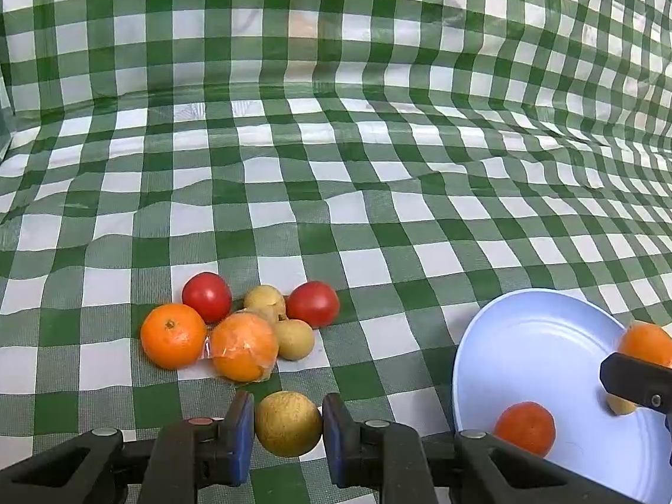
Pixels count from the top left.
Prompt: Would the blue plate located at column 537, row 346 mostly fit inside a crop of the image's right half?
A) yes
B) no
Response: A

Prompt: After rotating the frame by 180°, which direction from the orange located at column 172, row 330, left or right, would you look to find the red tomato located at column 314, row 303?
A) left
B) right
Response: A

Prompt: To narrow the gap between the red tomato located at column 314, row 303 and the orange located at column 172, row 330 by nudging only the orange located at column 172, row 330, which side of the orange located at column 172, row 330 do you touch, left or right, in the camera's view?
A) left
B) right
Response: A

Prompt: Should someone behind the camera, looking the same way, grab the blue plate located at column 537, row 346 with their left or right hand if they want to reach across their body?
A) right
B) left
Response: B

